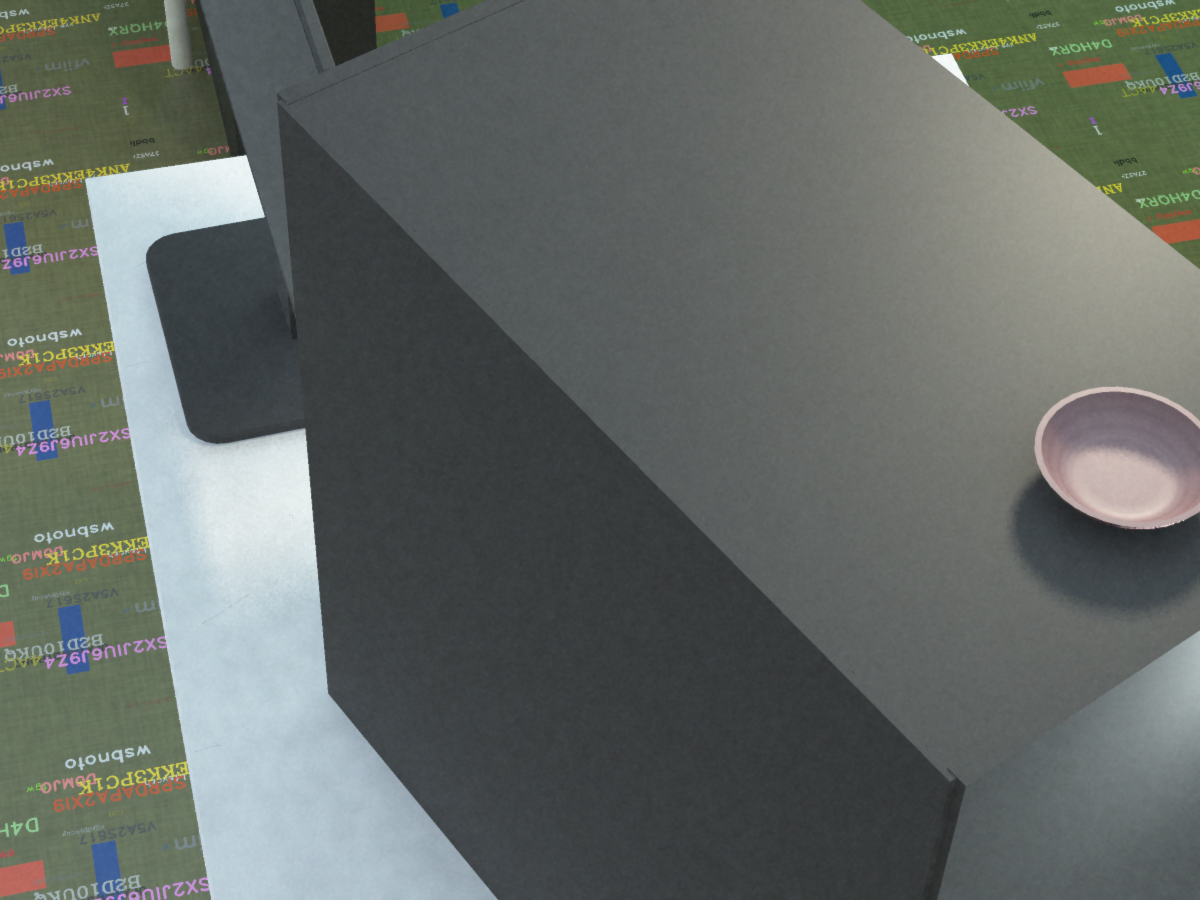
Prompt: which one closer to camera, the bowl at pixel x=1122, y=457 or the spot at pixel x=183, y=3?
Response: The bowl at pixel x=1122, y=457

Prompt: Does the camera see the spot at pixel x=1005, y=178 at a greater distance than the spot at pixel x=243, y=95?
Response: No

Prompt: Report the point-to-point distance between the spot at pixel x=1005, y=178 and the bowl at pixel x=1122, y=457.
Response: 0.19 m

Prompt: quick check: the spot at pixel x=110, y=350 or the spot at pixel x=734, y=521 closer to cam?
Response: The spot at pixel x=734, y=521

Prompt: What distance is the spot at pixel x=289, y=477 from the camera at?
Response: 1.79 m

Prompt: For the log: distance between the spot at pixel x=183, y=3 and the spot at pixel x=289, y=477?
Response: 1.63 m

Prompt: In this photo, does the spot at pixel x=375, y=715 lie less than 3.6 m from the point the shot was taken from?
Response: Yes

